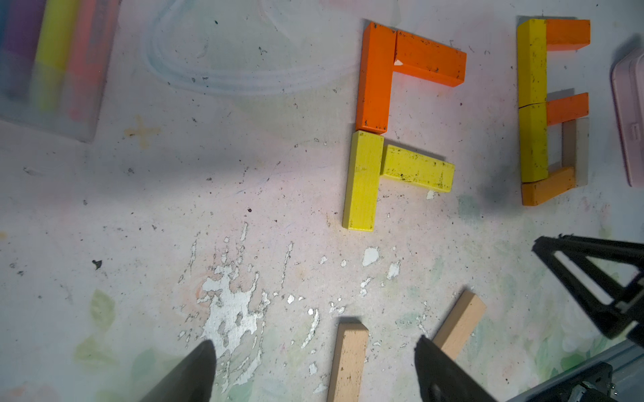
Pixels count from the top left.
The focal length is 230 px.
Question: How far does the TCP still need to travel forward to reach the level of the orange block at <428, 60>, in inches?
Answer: 8.2

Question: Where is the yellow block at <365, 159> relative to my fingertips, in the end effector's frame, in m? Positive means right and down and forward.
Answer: (+0.048, -0.033, +0.154)

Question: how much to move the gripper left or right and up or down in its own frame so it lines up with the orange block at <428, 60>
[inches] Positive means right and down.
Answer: (+4.5, -4.5)

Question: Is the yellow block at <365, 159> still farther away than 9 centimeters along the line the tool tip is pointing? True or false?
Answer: true

